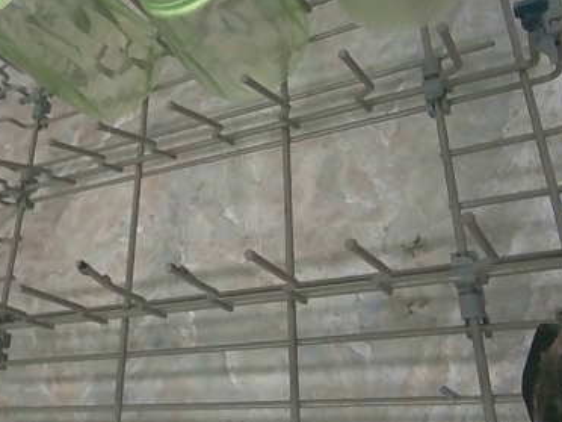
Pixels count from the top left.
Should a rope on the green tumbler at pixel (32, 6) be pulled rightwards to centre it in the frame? Yes.
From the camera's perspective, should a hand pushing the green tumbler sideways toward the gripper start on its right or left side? Left.
